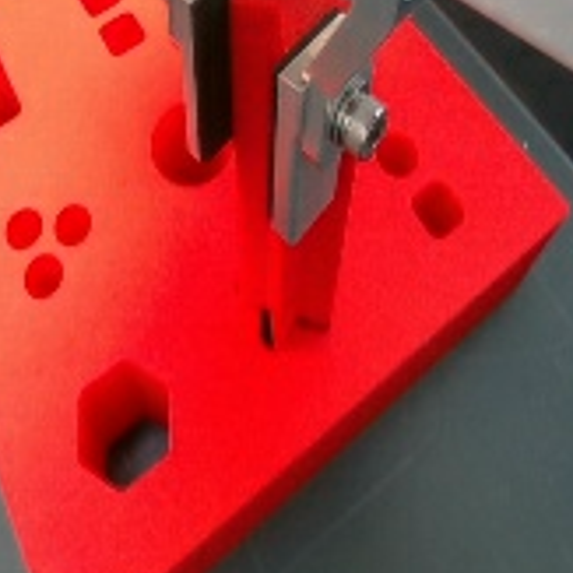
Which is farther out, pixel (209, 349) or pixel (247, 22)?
Pixel (209, 349)
